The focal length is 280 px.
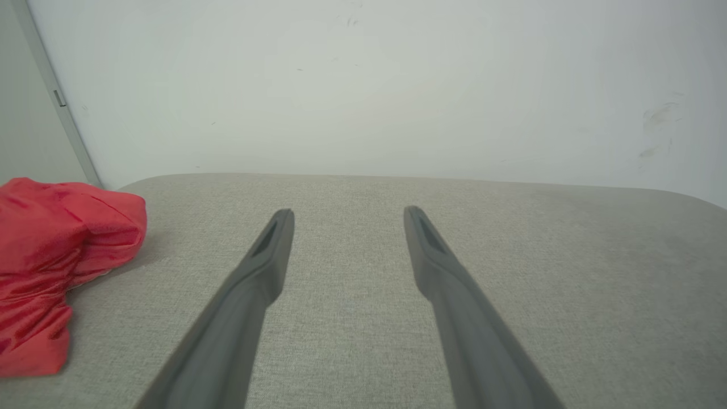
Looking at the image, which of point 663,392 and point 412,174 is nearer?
point 663,392

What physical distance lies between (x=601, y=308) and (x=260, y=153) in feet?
2.156

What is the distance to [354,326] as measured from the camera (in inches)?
8.85

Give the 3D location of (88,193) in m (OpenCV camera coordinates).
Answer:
(-0.249, -0.002, 0.239)

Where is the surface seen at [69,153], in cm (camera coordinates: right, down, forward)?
(-69.1, -10.0, 61.0)

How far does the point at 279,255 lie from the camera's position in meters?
0.085

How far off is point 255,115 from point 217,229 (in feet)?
1.225

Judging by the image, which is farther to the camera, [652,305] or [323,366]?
[652,305]

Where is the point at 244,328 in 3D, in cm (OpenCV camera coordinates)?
(-2.9, 3.2, 6.6)

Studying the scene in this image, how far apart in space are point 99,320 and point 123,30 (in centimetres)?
60.7

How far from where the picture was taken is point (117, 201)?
0.253 metres

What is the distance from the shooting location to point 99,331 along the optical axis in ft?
0.688

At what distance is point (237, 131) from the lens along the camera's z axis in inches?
25.05

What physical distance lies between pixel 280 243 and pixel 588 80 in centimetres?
77.6

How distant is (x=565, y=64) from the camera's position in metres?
0.578

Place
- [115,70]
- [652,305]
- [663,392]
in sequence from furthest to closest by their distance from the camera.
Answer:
[115,70], [652,305], [663,392]

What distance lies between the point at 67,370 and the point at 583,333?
0.402 m

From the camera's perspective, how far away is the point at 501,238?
33.0 cm

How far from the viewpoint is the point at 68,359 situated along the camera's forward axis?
19.0 centimetres

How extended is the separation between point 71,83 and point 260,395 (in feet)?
2.643

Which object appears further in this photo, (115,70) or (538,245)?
(115,70)

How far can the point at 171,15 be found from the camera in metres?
0.526

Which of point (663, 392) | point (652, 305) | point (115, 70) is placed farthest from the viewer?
point (115, 70)
